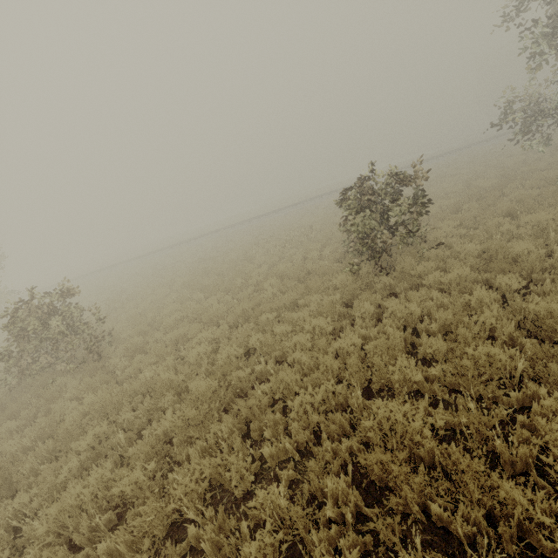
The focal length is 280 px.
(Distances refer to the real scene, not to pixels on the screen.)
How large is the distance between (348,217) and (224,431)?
6.65m

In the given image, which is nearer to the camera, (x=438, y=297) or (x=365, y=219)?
(x=438, y=297)

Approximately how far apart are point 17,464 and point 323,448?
5953mm

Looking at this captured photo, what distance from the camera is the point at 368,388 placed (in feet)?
16.3

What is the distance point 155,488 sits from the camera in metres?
3.98

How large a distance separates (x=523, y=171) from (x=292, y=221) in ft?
50.4

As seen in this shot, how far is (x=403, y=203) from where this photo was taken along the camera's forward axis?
798cm

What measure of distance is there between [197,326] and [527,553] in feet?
26.2

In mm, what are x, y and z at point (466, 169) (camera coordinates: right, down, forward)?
(14321, -8340, 21266)

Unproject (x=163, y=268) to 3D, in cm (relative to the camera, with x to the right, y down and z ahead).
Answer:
(-921, -80, 2223)

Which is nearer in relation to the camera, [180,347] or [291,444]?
[291,444]

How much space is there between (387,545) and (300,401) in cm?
191

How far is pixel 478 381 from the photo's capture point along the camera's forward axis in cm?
383

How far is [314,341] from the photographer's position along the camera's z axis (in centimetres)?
633

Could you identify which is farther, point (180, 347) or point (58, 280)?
point (58, 280)

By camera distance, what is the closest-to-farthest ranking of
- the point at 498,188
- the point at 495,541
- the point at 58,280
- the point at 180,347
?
1. the point at 495,541
2. the point at 180,347
3. the point at 498,188
4. the point at 58,280

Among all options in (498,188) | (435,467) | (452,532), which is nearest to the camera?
(452,532)

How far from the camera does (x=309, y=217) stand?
76.0 feet

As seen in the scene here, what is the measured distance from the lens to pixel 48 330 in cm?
845

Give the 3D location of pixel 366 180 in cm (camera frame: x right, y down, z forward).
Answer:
(260, -291, 827)

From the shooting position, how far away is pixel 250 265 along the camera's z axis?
1302 cm

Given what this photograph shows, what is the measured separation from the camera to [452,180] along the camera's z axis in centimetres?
1786
